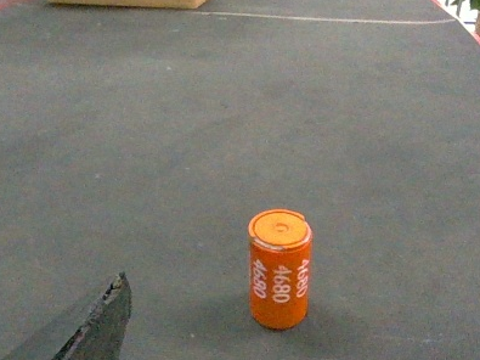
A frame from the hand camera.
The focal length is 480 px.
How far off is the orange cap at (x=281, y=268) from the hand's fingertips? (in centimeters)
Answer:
23.7 centimeters
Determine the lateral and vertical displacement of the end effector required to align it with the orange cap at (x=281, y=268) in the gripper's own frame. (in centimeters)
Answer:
left: 0.2 centimeters, down: 15.3 centimeters
